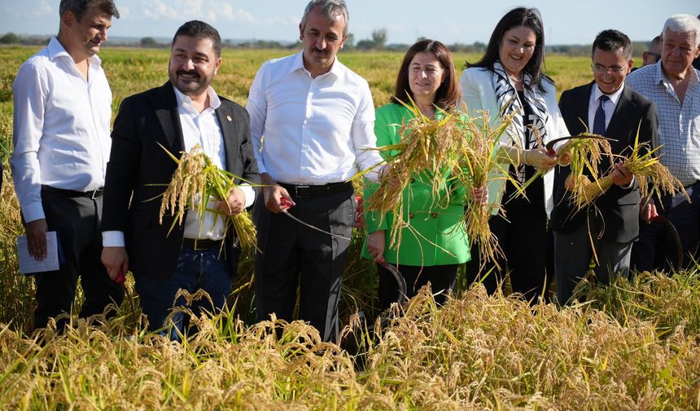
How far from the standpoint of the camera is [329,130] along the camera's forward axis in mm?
3238

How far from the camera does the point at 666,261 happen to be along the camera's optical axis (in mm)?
4344

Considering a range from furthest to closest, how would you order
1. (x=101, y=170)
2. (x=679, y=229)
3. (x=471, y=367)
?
1. (x=679, y=229)
2. (x=101, y=170)
3. (x=471, y=367)

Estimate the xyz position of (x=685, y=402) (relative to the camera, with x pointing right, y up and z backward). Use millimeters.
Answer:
(1124, -658, -2291)

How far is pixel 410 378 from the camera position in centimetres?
229

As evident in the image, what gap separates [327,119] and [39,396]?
5.65 ft

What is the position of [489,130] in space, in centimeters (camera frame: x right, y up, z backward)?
(64, 34, -314)

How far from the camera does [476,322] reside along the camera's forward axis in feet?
9.46

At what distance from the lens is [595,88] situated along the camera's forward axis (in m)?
3.88

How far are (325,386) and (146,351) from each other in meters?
0.64

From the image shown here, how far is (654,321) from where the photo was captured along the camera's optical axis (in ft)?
10.8

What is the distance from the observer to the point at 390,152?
336 centimetres

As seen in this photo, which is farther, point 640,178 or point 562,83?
point 562,83

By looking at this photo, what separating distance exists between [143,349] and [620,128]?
2739 millimetres

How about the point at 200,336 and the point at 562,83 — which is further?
the point at 562,83

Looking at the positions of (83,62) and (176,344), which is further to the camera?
(83,62)

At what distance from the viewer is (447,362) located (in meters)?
2.65

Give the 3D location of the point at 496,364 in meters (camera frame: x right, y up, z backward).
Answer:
(0.55, -0.59, -2.54)

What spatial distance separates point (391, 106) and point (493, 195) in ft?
2.26

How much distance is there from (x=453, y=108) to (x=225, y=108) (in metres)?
1.09

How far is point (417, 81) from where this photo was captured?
3.46 metres

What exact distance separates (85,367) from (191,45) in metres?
1.37

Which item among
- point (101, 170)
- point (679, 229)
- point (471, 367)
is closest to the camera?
point (471, 367)
